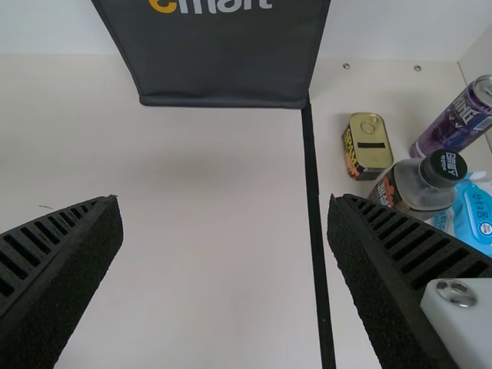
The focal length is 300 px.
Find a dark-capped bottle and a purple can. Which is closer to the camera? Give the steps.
Dark-capped bottle: at (423, 184), depth: about 33.9 cm
Purple can: at (458, 118), depth: about 40.7 cm
Depths: 33.9 < 40.7
Closer to the camera: dark-capped bottle
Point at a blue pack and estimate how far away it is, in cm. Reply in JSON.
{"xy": [473, 218], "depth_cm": 37.3}
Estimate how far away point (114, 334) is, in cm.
38.9
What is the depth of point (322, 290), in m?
0.41
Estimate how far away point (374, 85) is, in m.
0.57
